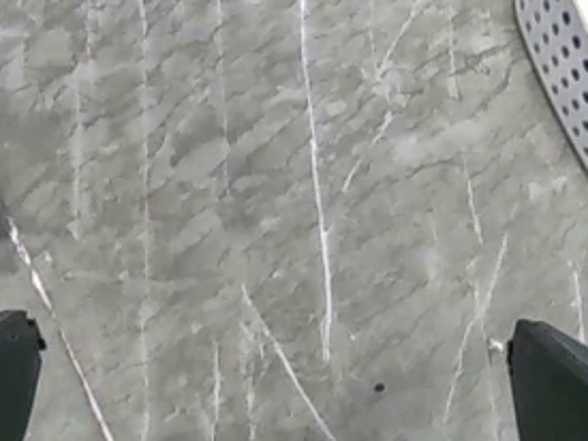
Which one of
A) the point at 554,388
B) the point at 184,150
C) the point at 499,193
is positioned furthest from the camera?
the point at 499,193

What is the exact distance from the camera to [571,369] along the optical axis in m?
0.117

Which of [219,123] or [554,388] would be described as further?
[219,123]

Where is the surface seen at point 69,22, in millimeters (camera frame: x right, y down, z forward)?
(-98, -87, 370)

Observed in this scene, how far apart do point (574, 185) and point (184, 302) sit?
0.661 ft

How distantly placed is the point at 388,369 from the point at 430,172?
3.75 inches

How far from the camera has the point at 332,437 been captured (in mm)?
363

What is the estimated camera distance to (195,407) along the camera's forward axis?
352 mm

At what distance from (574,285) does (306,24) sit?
180 millimetres

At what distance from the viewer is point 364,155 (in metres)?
0.392

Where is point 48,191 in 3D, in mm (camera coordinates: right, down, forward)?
(-103, -12, 354)

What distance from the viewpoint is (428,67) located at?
1.341ft

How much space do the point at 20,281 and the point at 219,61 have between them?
0.131 metres

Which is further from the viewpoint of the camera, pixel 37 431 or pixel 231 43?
pixel 231 43

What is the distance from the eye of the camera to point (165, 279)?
14.13 inches

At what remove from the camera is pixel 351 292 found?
377 millimetres

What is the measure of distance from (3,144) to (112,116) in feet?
0.154

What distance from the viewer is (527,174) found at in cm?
41.0

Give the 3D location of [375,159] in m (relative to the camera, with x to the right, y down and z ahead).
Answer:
(0.038, -0.028, 0.393)

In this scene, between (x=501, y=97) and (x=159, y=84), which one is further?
(x=501, y=97)

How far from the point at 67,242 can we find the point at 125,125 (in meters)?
0.057

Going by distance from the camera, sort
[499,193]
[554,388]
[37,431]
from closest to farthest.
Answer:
[554,388] → [37,431] → [499,193]

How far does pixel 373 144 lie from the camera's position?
15.51 inches
